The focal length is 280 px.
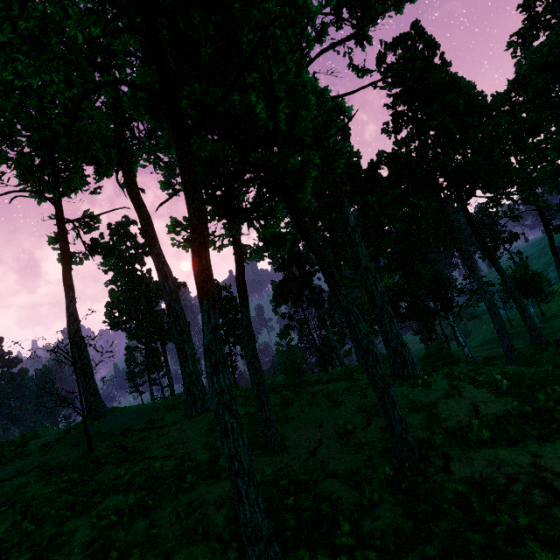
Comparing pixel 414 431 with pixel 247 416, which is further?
pixel 247 416

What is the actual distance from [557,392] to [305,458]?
930 centimetres

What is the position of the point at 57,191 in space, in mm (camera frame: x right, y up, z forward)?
(-14229, 5675, 17891)

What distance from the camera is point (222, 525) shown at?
293 inches

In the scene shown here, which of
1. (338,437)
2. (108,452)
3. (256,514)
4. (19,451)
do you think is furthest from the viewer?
(19,451)

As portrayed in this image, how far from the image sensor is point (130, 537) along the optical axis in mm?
7695

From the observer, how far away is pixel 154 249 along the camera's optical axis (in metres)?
17.4

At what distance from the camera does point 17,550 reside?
7910mm

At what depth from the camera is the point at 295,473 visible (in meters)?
8.83

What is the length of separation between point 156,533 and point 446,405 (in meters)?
11.8

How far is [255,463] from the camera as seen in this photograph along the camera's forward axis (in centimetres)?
1077

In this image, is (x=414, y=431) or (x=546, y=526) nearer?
(x=546, y=526)

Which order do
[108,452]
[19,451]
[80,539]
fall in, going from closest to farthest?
[80,539] → [108,452] → [19,451]

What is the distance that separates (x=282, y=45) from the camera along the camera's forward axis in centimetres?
1184

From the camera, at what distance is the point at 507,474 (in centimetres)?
677

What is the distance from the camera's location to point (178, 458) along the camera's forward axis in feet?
39.4

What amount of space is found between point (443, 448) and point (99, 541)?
10412mm

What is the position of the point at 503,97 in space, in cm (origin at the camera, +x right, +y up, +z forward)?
(1921, 1568, 2406)

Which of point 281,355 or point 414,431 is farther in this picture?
point 281,355

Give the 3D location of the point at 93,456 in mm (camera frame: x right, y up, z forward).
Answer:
(-8621, -8137, 12922)

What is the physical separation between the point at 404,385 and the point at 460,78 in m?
30.7

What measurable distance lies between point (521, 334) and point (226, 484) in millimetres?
38647

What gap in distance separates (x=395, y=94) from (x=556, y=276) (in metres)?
63.4
